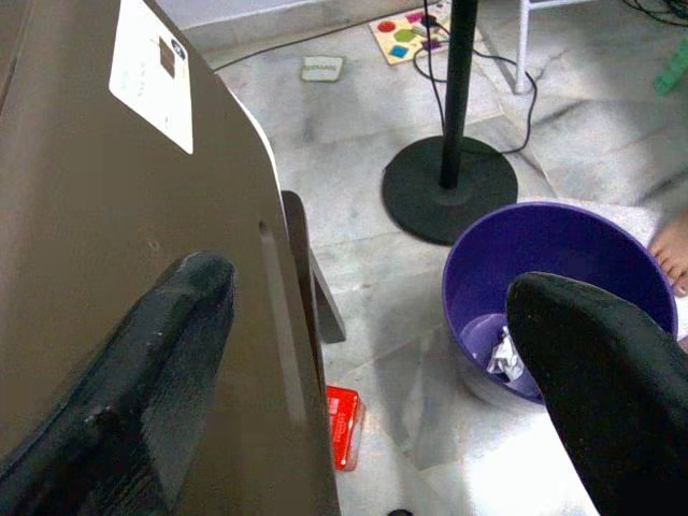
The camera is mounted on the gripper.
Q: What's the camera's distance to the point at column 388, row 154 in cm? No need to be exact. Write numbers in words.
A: One hundred two centimetres
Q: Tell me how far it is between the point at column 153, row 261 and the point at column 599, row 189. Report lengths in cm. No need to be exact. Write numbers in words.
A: Ninety-seven centimetres
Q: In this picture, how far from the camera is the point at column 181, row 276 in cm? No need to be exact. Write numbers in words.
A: Eight centimetres
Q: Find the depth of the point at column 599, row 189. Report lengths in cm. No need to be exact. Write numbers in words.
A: Ninety-two centimetres
